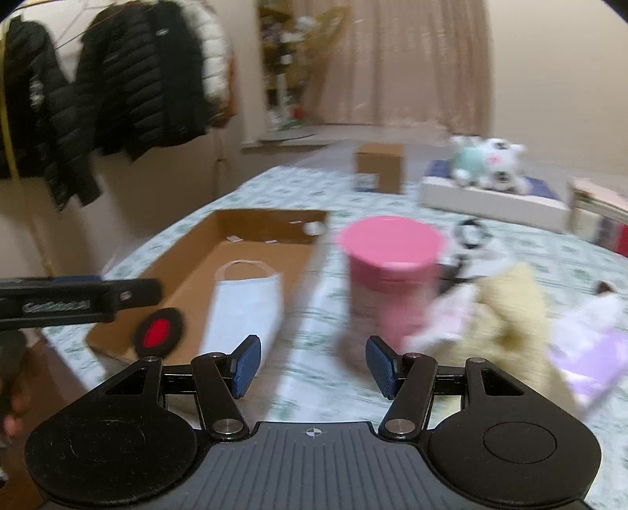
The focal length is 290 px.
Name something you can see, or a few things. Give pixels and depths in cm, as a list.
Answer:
- yellow plush toy (510, 314): 20.1 cm
- tray (188, 267): 44.4 cm
- pink-lidded canister (388, 270): 20.6 cm
- mask (247, 309): 37.1 cm

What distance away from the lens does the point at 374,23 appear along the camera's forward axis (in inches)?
62.58

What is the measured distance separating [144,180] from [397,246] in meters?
1.54

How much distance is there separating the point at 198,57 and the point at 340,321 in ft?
3.82

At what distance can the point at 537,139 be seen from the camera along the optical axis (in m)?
1.02

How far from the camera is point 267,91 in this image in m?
1.79

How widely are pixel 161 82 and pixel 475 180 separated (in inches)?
41.01

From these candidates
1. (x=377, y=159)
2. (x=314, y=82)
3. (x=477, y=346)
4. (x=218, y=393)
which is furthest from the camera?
(x=314, y=82)

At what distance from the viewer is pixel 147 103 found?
0.80 meters

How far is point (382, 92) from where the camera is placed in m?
1.89

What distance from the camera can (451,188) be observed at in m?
0.57

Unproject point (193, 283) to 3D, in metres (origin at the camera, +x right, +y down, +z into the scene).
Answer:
(-0.186, 0.020, 0.432)

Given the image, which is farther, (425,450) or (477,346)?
(477,346)

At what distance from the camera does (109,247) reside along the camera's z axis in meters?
1.26

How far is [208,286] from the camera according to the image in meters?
0.42

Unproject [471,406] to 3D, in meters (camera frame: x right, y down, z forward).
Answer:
(0.039, 0.034, 0.059)

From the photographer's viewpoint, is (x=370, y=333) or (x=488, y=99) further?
(x=488, y=99)

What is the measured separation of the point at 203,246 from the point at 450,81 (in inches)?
81.58
